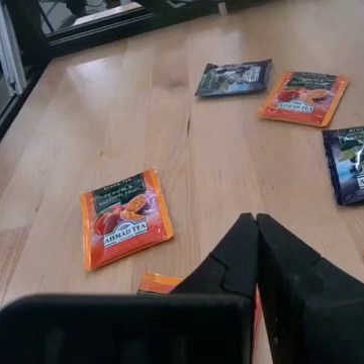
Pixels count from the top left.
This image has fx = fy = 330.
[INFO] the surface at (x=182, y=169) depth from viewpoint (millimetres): 279
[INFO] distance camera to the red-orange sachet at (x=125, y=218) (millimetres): 252
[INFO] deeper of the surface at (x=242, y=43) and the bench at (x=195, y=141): surface at (x=242, y=43)
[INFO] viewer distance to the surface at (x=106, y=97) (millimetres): 414
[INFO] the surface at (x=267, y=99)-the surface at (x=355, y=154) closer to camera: surface at (x=355, y=154)
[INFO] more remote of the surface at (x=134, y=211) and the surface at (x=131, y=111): surface at (x=131, y=111)
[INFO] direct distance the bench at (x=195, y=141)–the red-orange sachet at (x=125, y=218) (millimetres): 96
